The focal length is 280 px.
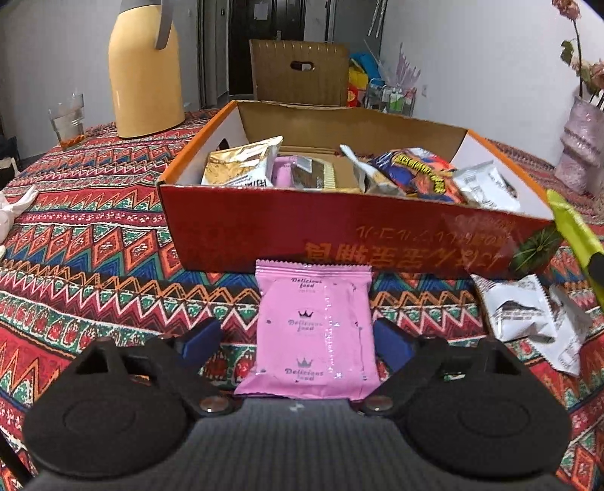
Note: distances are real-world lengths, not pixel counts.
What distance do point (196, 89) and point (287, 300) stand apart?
138.71 inches

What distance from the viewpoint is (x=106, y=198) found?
0.27 meters

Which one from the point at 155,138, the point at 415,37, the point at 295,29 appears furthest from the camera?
the point at 295,29

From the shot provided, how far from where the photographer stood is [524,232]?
0.529 feet

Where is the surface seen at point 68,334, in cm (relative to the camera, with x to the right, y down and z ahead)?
(-15.8, 5.7, 14.0)

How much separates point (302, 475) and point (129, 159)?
1.425 feet

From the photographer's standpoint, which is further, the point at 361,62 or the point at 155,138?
the point at 361,62

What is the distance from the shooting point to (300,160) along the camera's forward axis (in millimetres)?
296

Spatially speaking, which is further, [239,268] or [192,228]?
[239,268]

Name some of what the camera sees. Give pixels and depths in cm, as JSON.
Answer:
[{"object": "red box", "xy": [340, 242], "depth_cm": 17.2}, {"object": "counter", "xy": [94, 234], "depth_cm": 21.5}, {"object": "pink packet", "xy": [312, 332], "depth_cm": 14.1}]

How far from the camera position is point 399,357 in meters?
0.11

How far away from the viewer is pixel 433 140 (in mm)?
340

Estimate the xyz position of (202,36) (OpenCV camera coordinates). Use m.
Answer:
(-1.176, -2.653, 2.576)

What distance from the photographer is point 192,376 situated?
0.232 ft

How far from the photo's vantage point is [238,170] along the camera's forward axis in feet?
0.62

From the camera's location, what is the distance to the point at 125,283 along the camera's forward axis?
179 mm

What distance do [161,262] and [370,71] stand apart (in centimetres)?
262.6
